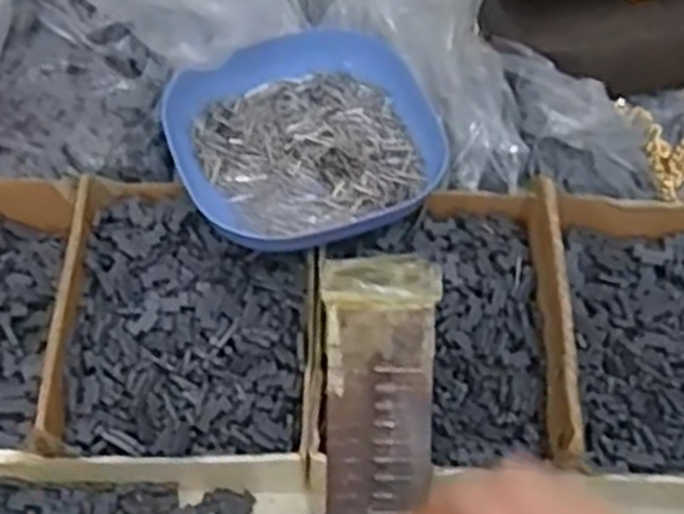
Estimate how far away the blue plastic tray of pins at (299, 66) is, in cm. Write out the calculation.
Edges: (180, 182), (430, 100)
Real size ≈ 14.8 cm
Apparent size = √((430 − 180)² + (182 − 100)²) = 263 px
Focal length ≈ 910 px
Distance from the camera = focal length × real size ÷ apparent size = 910 × 14.8 ÷ 263 = 51.2 cm
